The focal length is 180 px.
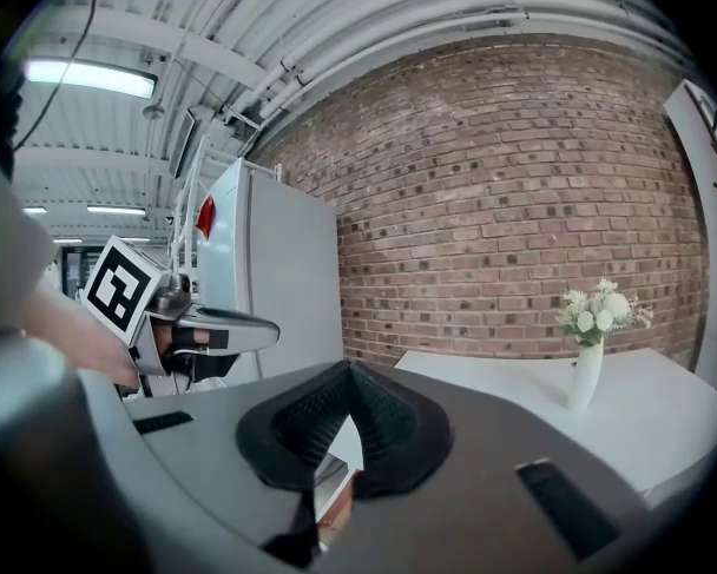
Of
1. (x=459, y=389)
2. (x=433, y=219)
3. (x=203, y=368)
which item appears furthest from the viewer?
(x=433, y=219)

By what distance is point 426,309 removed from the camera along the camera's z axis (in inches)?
30.24

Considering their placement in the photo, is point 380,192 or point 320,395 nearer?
point 320,395

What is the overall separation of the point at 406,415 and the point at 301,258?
708mm

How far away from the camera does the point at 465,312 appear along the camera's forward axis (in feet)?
2.234

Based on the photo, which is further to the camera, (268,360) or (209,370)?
(268,360)

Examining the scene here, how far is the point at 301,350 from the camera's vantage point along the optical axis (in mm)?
695

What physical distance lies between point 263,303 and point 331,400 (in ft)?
1.811

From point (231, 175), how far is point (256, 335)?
592 millimetres

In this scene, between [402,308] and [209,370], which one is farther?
[402,308]

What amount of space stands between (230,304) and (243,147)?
1879 millimetres

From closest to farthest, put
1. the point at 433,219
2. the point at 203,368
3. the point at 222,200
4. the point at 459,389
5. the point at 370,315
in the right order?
1. the point at 459,389
2. the point at 203,368
3. the point at 222,200
4. the point at 433,219
5. the point at 370,315

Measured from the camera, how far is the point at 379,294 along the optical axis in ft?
2.897

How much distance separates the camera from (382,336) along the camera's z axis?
0.890 m

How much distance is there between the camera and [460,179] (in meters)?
0.631

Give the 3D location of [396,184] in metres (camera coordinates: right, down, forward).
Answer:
(0.189, -0.495, 0.780)

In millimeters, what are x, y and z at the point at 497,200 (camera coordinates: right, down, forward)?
(557, -336, 568)

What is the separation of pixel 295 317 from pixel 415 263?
1.837 ft

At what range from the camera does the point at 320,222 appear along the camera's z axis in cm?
80.1

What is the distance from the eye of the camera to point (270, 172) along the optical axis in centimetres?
108.0

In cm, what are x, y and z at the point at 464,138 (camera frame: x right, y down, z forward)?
(48.1, -65.7, 58.6)

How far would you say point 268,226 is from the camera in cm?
55.7

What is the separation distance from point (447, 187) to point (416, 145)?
0.913 feet
